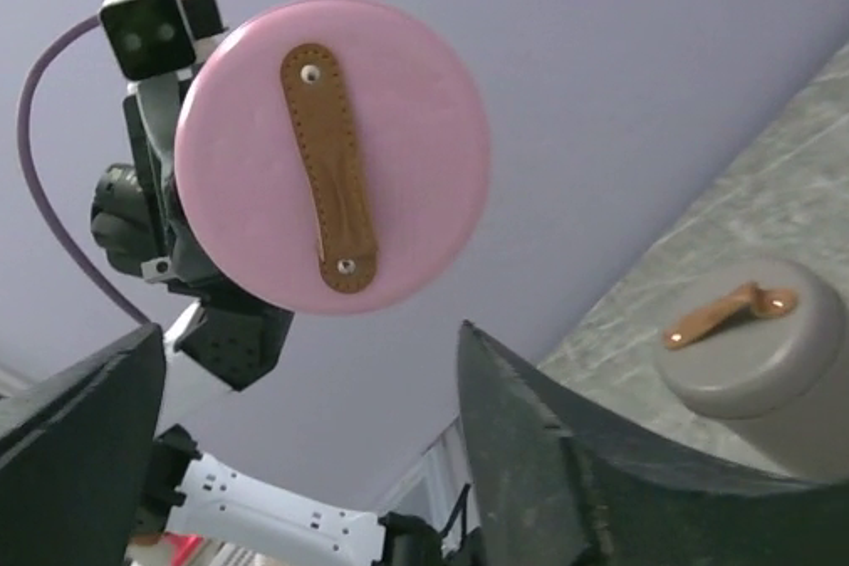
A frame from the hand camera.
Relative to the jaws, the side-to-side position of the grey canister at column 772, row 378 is 0.25 m right.
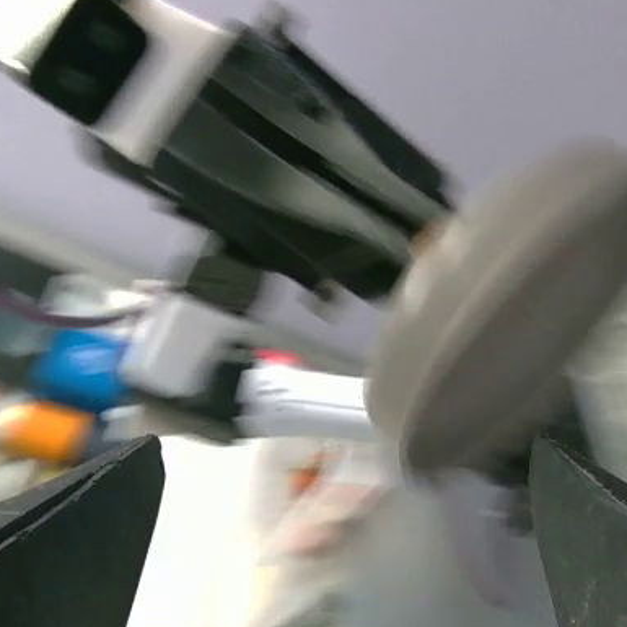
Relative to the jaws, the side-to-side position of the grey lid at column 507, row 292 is 0.04 m right.
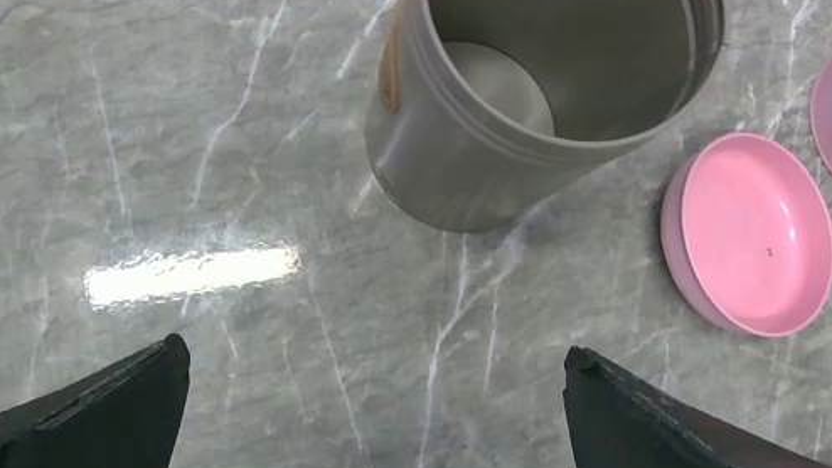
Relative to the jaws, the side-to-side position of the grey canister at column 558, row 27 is 0.08 m right.
